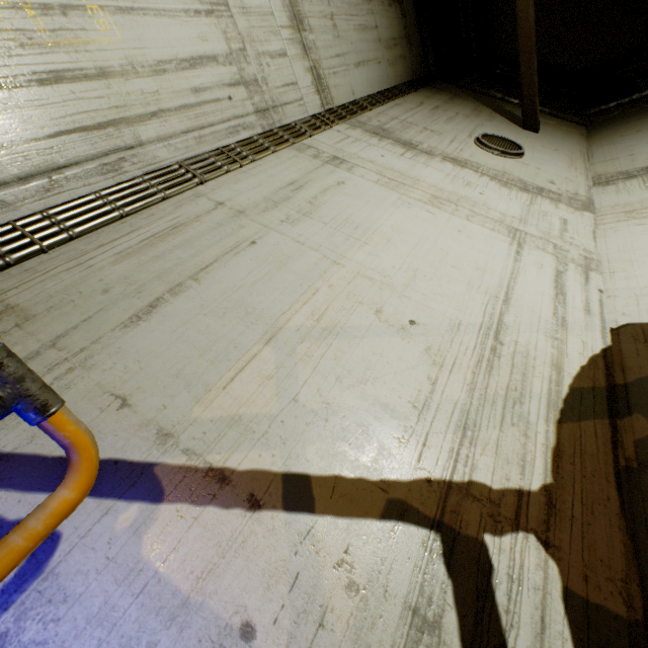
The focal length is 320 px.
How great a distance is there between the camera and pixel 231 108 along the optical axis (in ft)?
12.0

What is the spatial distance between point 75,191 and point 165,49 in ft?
5.68

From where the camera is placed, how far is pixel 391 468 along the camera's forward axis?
159 centimetres

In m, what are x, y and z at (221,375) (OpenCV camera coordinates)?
(-0.56, 0.28, 1.78)

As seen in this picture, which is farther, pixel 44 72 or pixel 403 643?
pixel 44 72

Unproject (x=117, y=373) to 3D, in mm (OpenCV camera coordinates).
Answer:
(-1075, 256, 1690)

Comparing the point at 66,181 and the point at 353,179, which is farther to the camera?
the point at 353,179

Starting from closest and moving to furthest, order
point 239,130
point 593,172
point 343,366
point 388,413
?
point 388,413 → point 343,366 → point 239,130 → point 593,172

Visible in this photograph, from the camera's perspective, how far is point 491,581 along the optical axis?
4.42 feet

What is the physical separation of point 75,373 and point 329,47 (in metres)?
5.98

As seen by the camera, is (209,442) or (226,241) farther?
(226,241)

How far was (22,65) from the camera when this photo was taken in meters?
2.28

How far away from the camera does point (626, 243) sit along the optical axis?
3.46 meters

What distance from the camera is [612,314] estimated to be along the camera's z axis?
2734mm

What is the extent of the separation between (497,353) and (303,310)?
137 centimetres

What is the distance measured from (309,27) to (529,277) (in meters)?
4.80

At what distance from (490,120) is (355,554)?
8006mm

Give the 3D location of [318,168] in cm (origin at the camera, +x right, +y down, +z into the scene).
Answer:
(-6, -180, 375)

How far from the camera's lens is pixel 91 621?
1089mm

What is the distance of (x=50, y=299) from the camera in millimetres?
1932

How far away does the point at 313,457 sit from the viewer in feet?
5.14

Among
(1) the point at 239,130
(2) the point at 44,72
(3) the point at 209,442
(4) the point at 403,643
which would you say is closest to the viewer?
(4) the point at 403,643

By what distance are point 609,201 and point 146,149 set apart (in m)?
5.59
